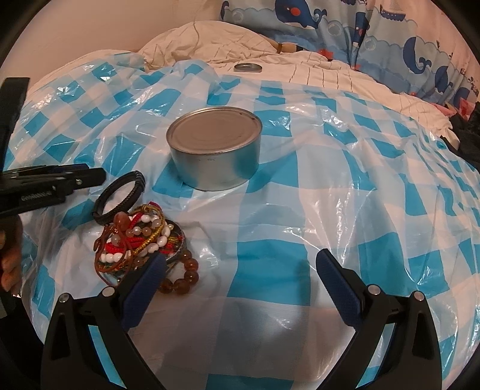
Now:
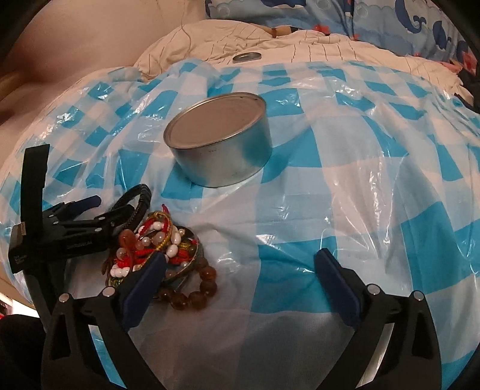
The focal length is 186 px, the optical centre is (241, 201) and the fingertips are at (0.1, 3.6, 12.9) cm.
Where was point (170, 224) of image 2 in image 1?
[162, 219]
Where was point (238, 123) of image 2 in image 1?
[235, 138]
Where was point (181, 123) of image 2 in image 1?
[183, 126]
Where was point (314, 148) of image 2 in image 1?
[295, 171]
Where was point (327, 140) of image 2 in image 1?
[308, 166]
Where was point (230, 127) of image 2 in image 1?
[228, 141]
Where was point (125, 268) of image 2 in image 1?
[117, 253]
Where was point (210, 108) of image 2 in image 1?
[211, 118]
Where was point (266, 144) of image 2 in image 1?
[255, 160]
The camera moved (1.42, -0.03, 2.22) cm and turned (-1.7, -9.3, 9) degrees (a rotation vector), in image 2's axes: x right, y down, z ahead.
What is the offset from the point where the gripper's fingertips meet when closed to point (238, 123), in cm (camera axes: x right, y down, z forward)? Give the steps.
In image 1: (235, 138)
Lens distortion: small
Corrected for the turn = (235, 138) rotated by (1.7, 9.3, -9) degrees = (255, 131)
Parallax in x = 255 - 238 = 17 px
Pixels from centre = 255 - 241 = 14 px
Depth = (focal length * move right - pixels from centre * move ahead) / parallax = (186 * 1.42 - 14 * 2.22) / 17 = (264.12 - 31.08) / 17 = 233.04 / 17 = 13.7 cm
Right of the camera ≈ -0.2 cm
Down from the camera ≈ -6.1 cm
Offset = (right, down, depth) - fingertips = (-0.2, -6.1, 13.7) - (0.1, 3.6, 12.9) = (-0.3, -9.7, 0.8) cm
Between the fingers? no
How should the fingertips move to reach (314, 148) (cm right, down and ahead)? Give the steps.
In image 1: (295, 171)
Lens distortion: too large to triangulate
Depth by eye ≈ 14.0 cm
Right of the camera ≈ 6.0 cm
Down from the camera ≈ -4.3 cm
Offset = (right, down, depth) - fingertips = (6.0, -4.3, 14.0) - (0.1, 3.6, 12.9) = (5.9, -7.9, 1.1) cm
Between the fingers? no
